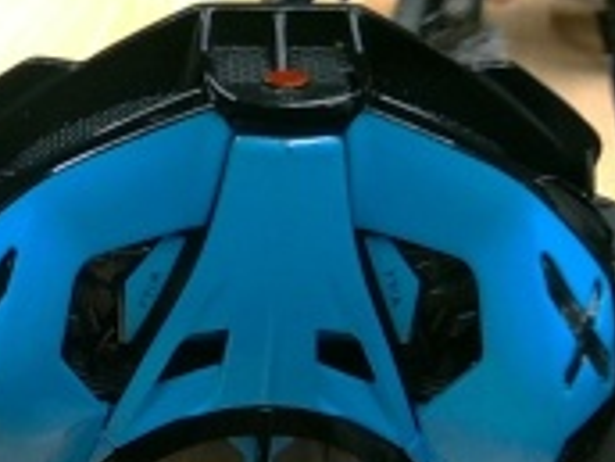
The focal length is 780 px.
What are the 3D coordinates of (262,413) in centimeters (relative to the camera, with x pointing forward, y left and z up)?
(7.6, 0.5, -1.8)

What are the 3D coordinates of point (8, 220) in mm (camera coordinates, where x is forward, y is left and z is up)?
(72, 29, 1)

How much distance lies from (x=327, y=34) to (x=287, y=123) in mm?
12

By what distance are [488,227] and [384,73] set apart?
1.8cm

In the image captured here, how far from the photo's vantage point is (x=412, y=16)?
0.286 m

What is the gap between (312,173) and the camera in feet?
0.231

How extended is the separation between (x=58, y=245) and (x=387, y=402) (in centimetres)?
3.6

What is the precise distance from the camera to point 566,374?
8.4 centimetres

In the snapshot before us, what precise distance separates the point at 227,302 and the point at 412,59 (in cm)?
3.0

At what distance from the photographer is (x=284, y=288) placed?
2.88 inches

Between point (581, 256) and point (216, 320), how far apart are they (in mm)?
37

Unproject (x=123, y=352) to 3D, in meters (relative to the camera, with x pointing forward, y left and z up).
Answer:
(0.075, 0.018, -0.012)

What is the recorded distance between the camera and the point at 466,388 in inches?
3.21

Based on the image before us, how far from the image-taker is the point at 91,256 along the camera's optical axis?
73 millimetres

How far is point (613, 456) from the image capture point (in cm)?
9.1

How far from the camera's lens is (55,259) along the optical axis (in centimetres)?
7.3

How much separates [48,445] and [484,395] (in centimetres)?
4.5

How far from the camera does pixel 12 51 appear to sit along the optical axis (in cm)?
39.0
